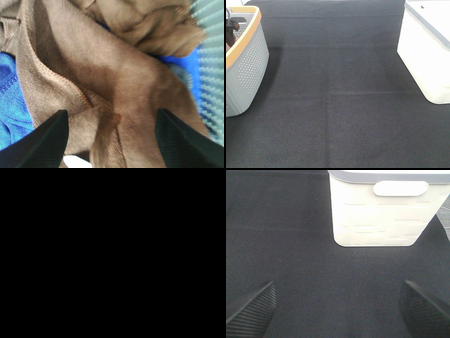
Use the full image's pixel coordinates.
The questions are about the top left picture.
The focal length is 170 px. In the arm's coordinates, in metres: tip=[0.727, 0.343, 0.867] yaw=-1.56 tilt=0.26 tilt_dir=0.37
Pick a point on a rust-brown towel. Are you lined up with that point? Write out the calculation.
Rust-brown towel: at (115, 70)
Spot straight below the gripper: (115, 100)
Error right in the image ≈ 0.000 m
Error up in the image ≈ 0.032 m
Image right, in the arm's axes = (cos(yaw), sin(yaw)) = (cos(-1.56), sin(-1.56)) = (0.011, -1.000)
Image up, in the arm's axes = (-sin(yaw), cos(yaw)) = (1.000, 0.011)
Move = error right × image right + error up × image up = 0.000 × (0.011, -1.000) + 0.032 × (1.000, 0.011) = (0.032, 0.000) m
New position = tip + move = (0.727, 0.343) + (0.032, 0.000) = (0.759, 0.343) m
Distance to move = √(0.032² + 0.000²) = 0.032 m
Lined up (within 0.02 m)? 0.032 ≥ 0.02, so no
